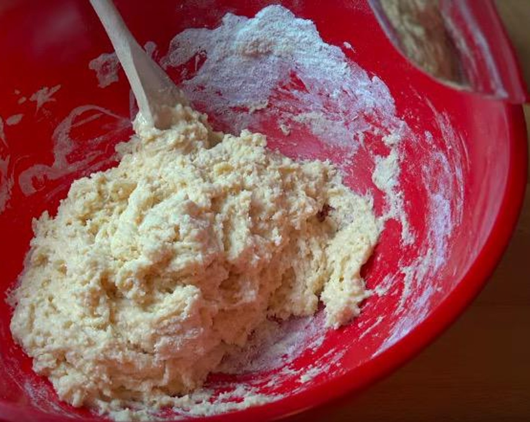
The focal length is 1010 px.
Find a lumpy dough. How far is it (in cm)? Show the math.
Position in the image: (183, 262)
Opposite edges: (13, 334), (349, 190)
Span in the image = √((349 − 13)² + (334 − 190)²) = 366 px
True span ≈ 18.0 cm
Depth = focal length × true span / span in the image = 1010 × 18.0 / 366 = 49.7 cm
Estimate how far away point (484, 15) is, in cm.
40.8
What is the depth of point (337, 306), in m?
0.488
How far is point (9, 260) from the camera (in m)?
0.509
